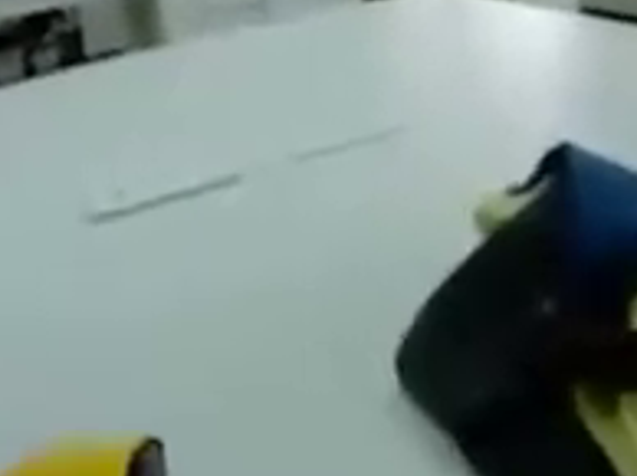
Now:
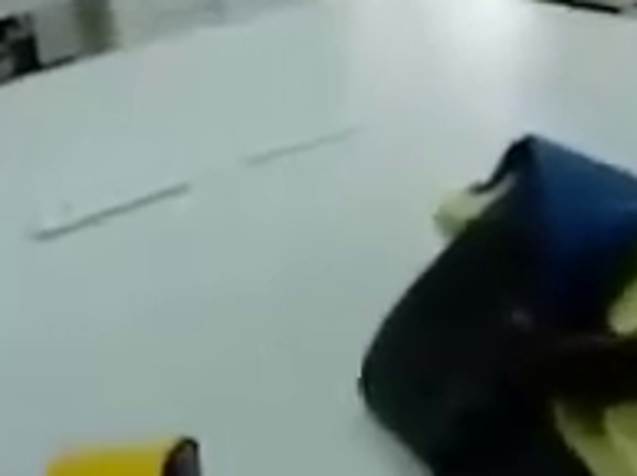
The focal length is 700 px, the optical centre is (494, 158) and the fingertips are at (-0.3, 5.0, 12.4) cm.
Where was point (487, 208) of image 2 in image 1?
[522, 209]
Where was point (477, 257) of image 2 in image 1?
[511, 254]
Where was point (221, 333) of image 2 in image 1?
[264, 318]
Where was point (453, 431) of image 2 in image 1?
[482, 413]
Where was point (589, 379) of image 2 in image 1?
[607, 367]
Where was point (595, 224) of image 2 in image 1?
[622, 228]
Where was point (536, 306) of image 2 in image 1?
[563, 300]
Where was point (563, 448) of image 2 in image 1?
[581, 430]
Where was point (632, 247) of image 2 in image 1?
out of view
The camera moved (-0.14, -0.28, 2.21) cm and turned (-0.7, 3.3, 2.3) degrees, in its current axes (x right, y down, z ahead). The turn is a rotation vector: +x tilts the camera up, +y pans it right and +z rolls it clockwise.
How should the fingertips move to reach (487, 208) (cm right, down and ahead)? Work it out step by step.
In image 1: (522, 209)
Lens distortion: small
Corrected for the turn = (522, 209) rotated by (0.7, -3.3, -2.3) degrees = (484, 200)
Disparity in y = 200 − 208 = -8 px, too small to triangulate
Depth by eye ≈ 33.4 cm
Right of the camera = (x − centre x) × depth / focal length = (487 − 494) × 33.4 / 700 = -0.3 cm
Down from the camera = (y − centre y) × depth / focal length = (208 − 158) × 33.4 / 700 = 2.4 cm
From the fingertips = (right, down, depth) − fingertips = (-0.3, 2.4, 33.4) − (-0.3, 5.0, 12.4) = (0.0, -2.6, 21.0) cm
If I closed now, would that point be between the fingertips? no
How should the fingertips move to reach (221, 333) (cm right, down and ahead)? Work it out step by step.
In image 1: (264, 318)
Lens distortion: too large to triangulate
Depth by eye ≈ 32.9 cm
Right of the camera ≈ -13.9 cm
Down from the camera ≈ 8.9 cm
From the fingertips = (right, down, depth) − fingertips = (-13.9, 8.9, 32.9) − (-0.3, 5.0, 12.4) = (-13.6, 3.9, 20.5) cm
If I closed now, would that point be between the fingertips? no
